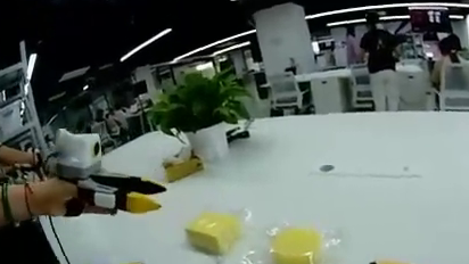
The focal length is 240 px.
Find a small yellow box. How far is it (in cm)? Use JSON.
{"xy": [214, 232], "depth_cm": 41.6}
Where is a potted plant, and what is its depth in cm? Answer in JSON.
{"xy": [204, 102], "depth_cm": 78.3}
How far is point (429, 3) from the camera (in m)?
3.758
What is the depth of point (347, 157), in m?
0.667
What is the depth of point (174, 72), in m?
5.426
